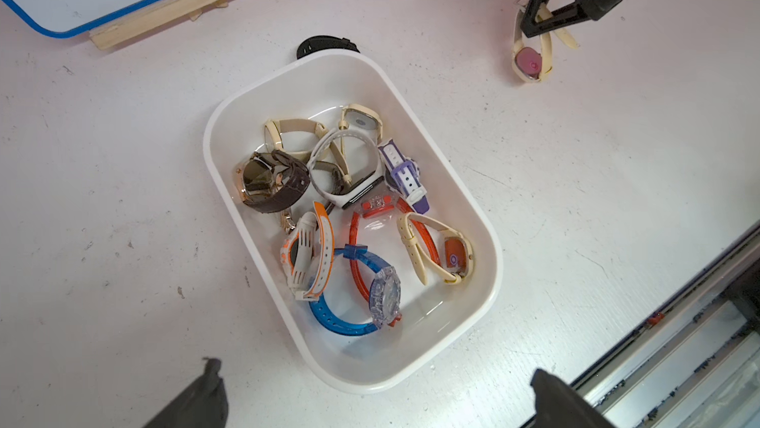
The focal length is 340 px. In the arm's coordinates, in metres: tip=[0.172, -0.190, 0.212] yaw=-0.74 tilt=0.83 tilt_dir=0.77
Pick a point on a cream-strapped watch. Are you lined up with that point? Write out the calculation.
Cream-strapped watch: pixel (455, 271)
Going straight down, the gripper lands at: (358, 359)
Gap right in the image ≈ 0.084 m
Gap up in the image ≈ 0.066 m
Image right, in the arm's axes = (cos(yaw), sin(yaw)) = (cos(-0.74), sin(-0.74)) = (0.738, -0.674)
Image up, in the arm's axes = (-sin(yaw), cos(yaw)) = (0.674, 0.738)
Move = gap right × image right + gap up × image up = 0.084 × (0.738, -0.674) + 0.066 × (0.674, 0.738) = (0.106, -0.008) m
Goal = tip + move = (0.172, -0.190) + (0.106, -0.008) = (0.278, -0.198) m
Distance to move = √(0.106² + (-0.008)²) = 0.106 m
Lined up (within 0.02 m)? 0.106 ≥ 0.02, so no
